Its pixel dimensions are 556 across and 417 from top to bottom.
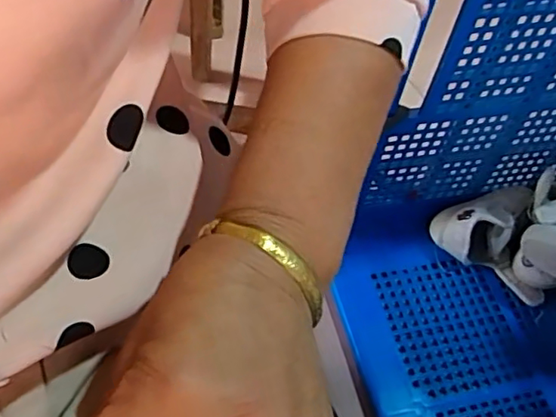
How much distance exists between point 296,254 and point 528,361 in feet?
1.923

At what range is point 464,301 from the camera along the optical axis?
744 mm

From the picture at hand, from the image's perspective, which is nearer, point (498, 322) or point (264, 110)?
point (264, 110)

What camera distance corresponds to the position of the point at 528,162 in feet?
2.406

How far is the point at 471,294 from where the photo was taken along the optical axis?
0.745 meters

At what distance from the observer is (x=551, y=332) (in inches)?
28.56

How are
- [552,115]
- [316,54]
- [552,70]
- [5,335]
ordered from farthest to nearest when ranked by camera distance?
1. [552,115]
2. [552,70]
3. [316,54]
4. [5,335]

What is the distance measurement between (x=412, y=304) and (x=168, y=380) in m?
0.618

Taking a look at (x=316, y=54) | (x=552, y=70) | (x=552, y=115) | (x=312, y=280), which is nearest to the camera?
(x=312, y=280)

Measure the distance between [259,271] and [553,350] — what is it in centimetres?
63.6

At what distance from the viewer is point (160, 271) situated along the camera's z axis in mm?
248

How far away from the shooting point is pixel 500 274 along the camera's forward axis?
2.495ft

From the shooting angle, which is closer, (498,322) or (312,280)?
(312,280)

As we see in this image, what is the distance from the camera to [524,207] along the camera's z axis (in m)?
0.747

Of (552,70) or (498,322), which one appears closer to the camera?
(552,70)

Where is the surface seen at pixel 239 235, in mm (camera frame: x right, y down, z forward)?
(-14, 10, 213)

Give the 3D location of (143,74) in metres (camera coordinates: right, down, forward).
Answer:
(-0.051, -0.051, 0.224)

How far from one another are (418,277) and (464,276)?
5.9 cm

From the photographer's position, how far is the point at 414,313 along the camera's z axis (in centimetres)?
73.0

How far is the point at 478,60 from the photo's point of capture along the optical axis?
57.2 cm

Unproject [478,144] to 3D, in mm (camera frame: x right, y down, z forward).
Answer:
(233, -73, 682)

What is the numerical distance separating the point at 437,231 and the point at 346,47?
54.9cm

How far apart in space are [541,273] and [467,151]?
188 millimetres
